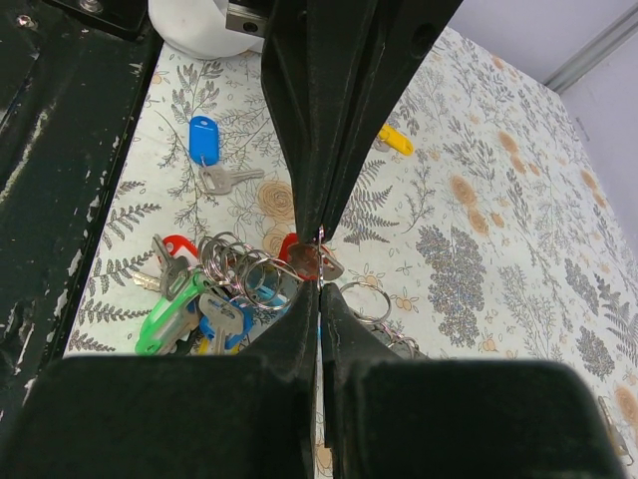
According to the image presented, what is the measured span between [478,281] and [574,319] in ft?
0.48

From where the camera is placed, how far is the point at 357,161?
13.8 cm

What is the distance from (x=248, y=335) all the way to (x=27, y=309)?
113 millimetres

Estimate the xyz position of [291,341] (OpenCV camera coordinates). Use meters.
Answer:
(-0.007, 0.022, 0.088)

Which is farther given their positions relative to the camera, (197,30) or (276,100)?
(197,30)

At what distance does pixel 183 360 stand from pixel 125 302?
0.21m

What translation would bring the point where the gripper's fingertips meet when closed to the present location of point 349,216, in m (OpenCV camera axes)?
(0.024, -0.043, 0.188)

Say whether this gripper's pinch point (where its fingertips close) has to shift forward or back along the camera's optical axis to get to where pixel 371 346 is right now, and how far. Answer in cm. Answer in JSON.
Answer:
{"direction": "back", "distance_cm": 6.4}

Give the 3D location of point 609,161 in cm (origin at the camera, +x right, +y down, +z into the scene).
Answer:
(50.6, -14.6, 68.0)

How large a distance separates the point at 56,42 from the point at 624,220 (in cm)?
78.3

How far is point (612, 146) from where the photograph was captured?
68.0cm

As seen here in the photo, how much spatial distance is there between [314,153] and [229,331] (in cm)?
11.2

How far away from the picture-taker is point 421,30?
11.7 cm

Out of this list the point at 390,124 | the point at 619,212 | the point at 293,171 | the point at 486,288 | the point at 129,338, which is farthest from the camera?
the point at 619,212

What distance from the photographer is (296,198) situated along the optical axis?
154mm

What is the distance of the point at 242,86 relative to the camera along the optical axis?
0.35 meters

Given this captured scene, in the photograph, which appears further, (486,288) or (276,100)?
(486,288)

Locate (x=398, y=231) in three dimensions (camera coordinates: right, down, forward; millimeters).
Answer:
(69, -12, 359)

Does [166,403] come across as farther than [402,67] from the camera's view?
No

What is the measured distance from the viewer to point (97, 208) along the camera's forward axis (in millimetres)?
236

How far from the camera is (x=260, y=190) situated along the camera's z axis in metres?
0.30

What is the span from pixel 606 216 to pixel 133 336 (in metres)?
0.69

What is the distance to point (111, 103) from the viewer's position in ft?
0.90

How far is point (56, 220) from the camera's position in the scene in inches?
8.72

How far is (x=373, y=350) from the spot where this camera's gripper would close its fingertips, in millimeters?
67

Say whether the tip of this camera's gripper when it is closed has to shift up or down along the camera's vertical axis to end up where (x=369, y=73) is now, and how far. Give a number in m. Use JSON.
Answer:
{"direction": "up", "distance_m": 0.072}

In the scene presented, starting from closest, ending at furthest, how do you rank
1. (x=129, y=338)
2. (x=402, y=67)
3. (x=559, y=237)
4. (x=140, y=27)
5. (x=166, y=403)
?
(x=166, y=403) < (x=402, y=67) < (x=129, y=338) < (x=140, y=27) < (x=559, y=237)
